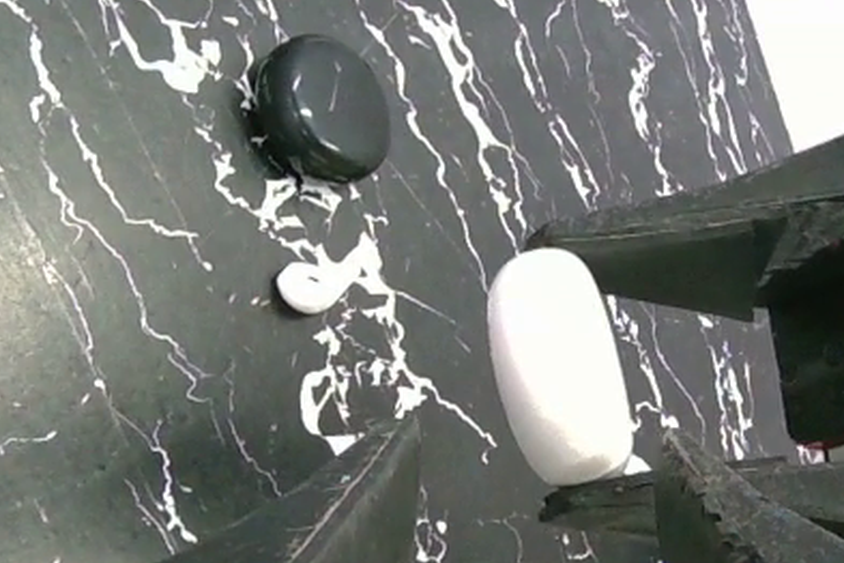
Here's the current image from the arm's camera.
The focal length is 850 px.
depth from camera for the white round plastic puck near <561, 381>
14.9 cm or so.

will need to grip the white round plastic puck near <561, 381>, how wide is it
It's about 2.4 cm across.

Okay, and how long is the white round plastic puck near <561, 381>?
My estimate is 4.4 cm.

